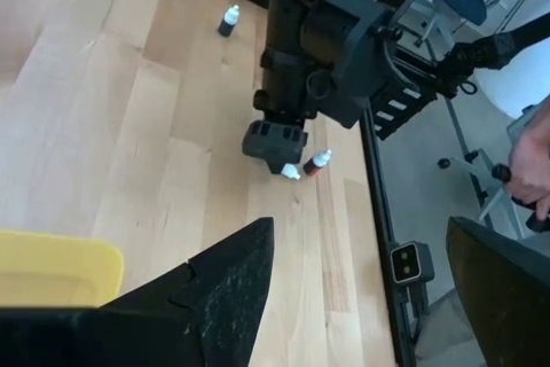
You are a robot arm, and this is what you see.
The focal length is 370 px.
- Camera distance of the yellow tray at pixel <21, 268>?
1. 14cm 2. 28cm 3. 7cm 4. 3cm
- 2.
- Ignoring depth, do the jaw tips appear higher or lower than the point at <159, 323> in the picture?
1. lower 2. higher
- 2.
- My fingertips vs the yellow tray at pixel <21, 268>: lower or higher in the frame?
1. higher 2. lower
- 1.
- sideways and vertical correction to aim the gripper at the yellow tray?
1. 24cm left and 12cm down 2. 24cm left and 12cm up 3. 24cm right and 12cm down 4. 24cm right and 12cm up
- 1.
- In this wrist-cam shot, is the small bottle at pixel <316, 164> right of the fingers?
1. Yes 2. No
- 2.
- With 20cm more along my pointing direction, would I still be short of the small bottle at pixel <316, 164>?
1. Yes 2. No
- 1.
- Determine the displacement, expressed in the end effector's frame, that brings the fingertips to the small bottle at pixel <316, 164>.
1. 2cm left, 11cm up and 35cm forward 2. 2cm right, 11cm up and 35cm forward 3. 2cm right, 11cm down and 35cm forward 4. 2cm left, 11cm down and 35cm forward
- 4.
